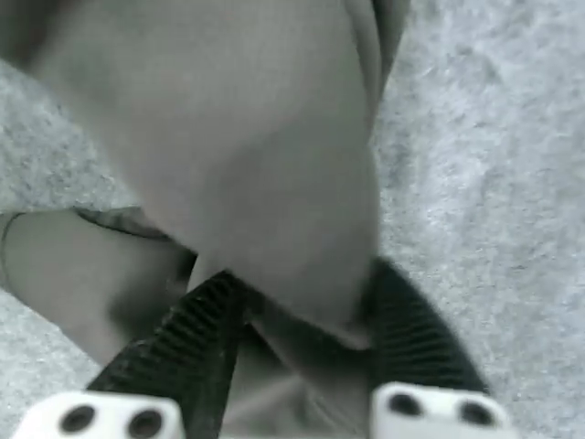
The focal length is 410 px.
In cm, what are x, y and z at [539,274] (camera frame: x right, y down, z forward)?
(8.7, 2.1, 14.3)

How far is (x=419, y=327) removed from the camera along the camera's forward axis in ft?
0.324

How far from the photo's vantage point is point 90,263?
0.151 meters

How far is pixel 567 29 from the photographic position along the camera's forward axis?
0.104m

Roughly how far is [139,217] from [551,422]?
0.645ft

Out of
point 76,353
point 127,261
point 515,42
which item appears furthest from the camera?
point 76,353

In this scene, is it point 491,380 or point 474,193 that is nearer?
point 474,193

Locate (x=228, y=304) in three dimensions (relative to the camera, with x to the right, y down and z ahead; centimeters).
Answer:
(-1.6, 2.4, 11.1)

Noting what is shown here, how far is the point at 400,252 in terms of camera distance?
0.143 meters

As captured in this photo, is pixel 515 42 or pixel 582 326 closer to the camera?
pixel 515 42

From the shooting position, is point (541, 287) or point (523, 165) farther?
point (541, 287)

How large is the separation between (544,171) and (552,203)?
0.040ft

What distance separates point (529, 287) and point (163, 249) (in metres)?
0.129

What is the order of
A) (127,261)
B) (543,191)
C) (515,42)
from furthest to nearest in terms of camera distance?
(127,261), (543,191), (515,42)

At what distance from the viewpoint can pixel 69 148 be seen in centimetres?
13.5

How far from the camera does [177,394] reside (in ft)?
0.268

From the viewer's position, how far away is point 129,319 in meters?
0.160

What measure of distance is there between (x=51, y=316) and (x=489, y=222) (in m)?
0.166

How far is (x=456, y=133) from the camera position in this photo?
120 millimetres

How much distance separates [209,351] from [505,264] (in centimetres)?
10.5

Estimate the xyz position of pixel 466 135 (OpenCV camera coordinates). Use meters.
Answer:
(0.052, -0.023, 0.120)

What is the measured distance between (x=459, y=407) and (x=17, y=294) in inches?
6.46

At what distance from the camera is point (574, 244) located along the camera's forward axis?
0.136m
